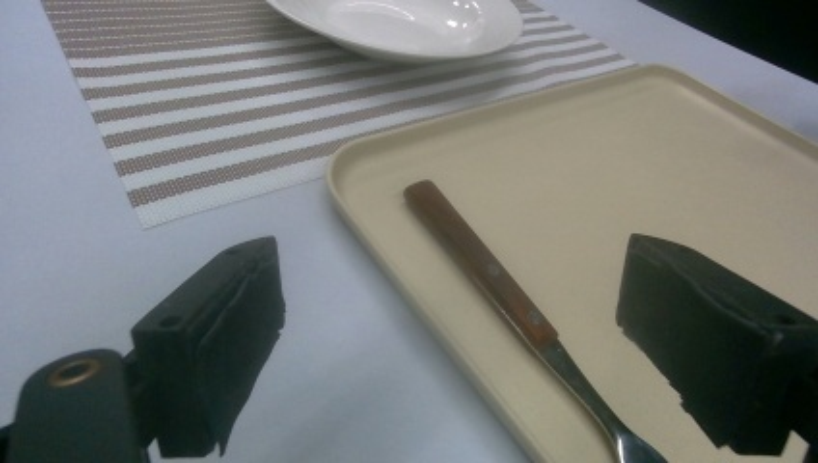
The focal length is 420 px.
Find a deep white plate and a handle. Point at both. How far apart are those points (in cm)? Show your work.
Deep white plate: at (409, 31), depth ~ 35.6 cm
Handle: at (431, 205), depth ~ 20.8 cm
Difference in the image plane ~ 15.8 cm
Depth difference = 35.6 - 20.8 = 14.8 cm
Straight-line distance = sqrt(difference in the image plane**2 + depth difference**2) = sqrt(15.8**2 + 14.8**2) = 21.6 cm
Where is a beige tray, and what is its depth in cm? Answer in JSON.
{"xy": [612, 157], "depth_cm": 28.9}
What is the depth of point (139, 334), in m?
0.063
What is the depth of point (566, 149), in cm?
28.4
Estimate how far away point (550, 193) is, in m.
0.248
